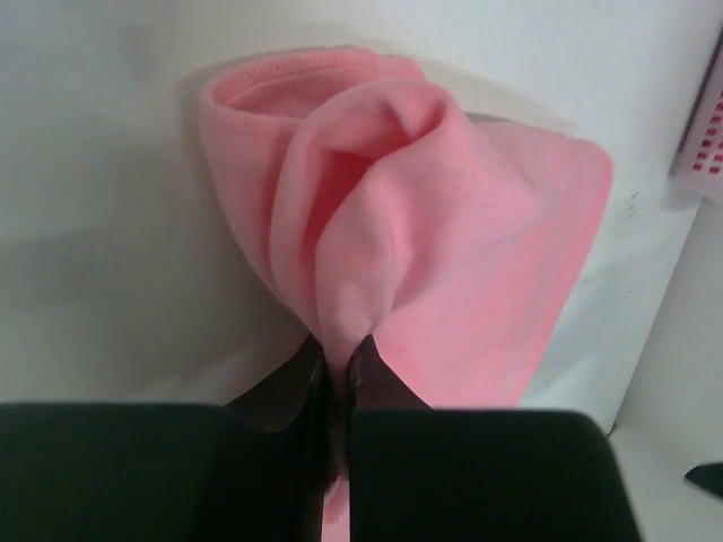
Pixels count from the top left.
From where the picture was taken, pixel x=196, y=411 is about 0.034 m away.
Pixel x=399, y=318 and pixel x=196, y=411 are 0.145 m apart.
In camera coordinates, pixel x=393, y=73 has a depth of 0.141 m.
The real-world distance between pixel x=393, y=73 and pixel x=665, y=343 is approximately 0.708 m.
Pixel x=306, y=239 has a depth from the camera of 0.124 m.
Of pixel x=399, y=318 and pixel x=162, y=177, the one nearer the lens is pixel x=162, y=177.
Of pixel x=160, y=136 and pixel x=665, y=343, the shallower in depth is pixel x=160, y=136.
